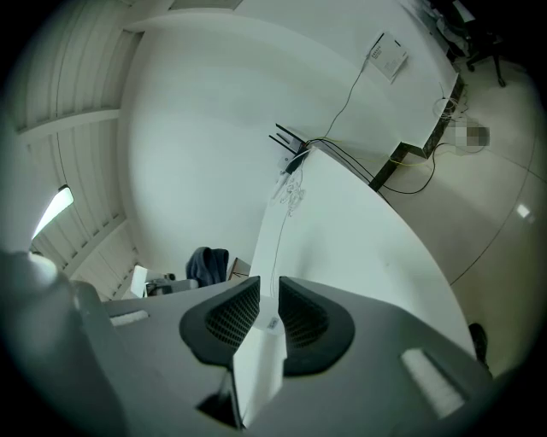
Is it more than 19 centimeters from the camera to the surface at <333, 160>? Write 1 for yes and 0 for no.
1
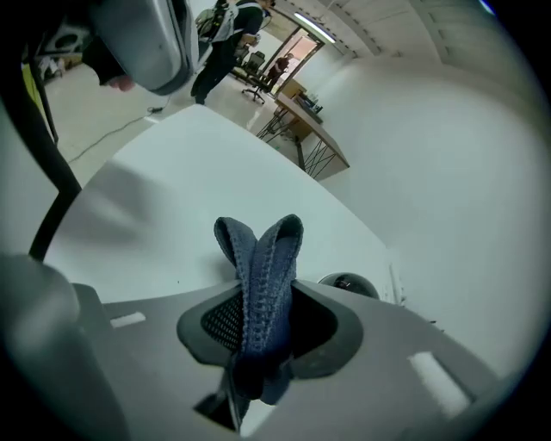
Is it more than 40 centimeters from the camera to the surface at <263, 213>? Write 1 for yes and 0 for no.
0
